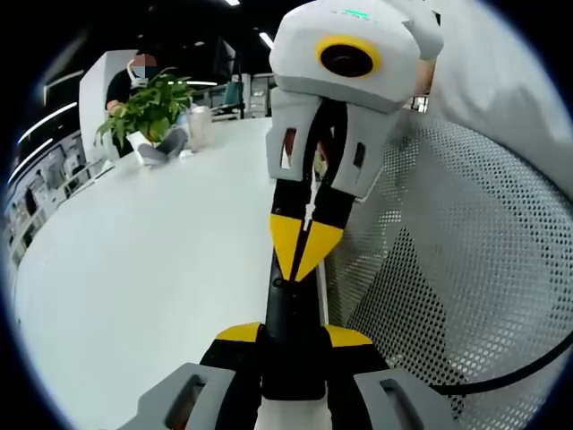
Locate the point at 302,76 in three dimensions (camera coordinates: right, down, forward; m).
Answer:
(0.003, -0.081, 0.074)

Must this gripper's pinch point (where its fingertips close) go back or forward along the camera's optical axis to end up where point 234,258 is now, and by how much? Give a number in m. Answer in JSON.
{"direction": "forward", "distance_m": 0.051}

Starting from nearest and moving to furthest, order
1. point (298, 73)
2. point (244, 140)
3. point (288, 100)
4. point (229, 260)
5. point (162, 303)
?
point (298, 73)
point (288, 100)
point (162, 303)
point (229, 260)
point (244, 140)

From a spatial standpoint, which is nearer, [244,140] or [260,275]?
[260,275]

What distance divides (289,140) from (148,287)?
18.2 cm

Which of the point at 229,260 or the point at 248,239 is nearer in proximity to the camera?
the point at 229,260

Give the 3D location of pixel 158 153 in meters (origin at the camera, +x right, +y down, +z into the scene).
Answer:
(-0.392, -0.222, 0.399)

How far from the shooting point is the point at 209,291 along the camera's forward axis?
0.144 metres

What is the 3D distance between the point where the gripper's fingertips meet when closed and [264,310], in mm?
27

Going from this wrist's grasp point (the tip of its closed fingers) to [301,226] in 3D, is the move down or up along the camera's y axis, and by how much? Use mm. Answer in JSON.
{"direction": "up", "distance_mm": 54}

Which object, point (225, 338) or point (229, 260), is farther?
point (229, 260)

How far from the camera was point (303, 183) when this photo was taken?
0.111m

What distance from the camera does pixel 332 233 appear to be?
11.6 centimetres

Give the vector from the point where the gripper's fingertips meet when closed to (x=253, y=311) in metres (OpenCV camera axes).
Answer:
(-0.030, 0.011, 0.009)

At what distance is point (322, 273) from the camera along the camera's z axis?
160 millimetres

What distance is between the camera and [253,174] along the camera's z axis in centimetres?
33.5

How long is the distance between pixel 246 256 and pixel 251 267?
0.59 inches

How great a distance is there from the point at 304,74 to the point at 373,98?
0.039 meters

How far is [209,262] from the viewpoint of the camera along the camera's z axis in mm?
169

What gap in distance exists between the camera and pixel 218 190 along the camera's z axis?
28.4cm

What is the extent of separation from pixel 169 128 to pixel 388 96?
2.174ft

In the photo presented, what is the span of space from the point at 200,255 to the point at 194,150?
481mm

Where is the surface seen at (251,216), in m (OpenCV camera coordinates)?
(-0.056, -0.019, 0.229)

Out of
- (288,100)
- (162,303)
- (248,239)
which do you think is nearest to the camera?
(288,100)

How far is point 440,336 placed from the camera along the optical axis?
9.5 centimetres

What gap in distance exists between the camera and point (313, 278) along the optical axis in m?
0.141

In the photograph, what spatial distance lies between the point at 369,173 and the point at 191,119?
59.2cm
